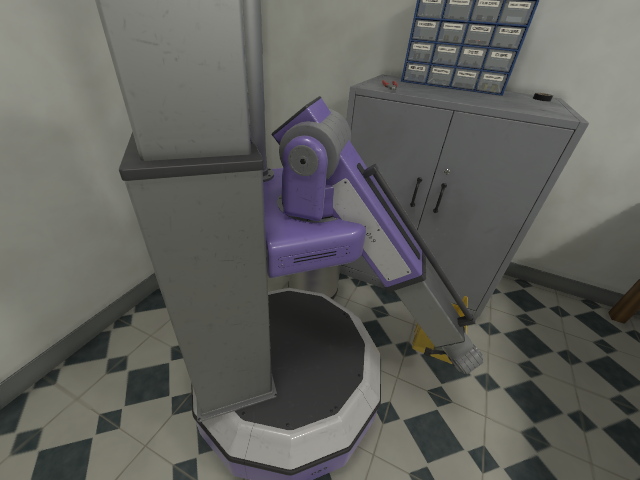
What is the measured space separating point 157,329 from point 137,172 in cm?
108.4

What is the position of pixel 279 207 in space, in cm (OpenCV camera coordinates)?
(-8.6, -6.9, 65.0)

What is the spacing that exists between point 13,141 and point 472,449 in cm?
163.3

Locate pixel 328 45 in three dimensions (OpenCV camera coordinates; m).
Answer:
(0.042, -0.957, 1.497)

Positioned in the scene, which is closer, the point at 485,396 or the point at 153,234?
the point at 153,234

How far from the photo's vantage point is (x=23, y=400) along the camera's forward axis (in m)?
1.011

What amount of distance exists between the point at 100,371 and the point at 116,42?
3.903 ft

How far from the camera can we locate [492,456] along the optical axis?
973mm

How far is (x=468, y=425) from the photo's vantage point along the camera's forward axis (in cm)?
104.4

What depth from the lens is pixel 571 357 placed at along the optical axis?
1298 mm

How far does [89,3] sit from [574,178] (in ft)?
6.269

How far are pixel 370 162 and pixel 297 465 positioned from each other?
1.029 m

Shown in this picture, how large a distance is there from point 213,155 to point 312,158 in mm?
166

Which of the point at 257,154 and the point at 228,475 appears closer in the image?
the point at 257,154

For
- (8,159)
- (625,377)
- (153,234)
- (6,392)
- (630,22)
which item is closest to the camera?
(153,234)

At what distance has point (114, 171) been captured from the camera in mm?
1100

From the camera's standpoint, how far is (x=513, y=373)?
3.993ft

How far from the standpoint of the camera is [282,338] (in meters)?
0.982

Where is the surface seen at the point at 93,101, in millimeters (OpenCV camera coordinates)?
(-722, -442, 971)

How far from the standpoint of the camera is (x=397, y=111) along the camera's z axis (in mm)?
1093

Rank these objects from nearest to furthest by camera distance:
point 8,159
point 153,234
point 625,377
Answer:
point 153,234, point 8,159, point 625,377

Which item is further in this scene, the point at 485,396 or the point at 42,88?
the point at 485,396

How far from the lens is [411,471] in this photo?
0.925 meters
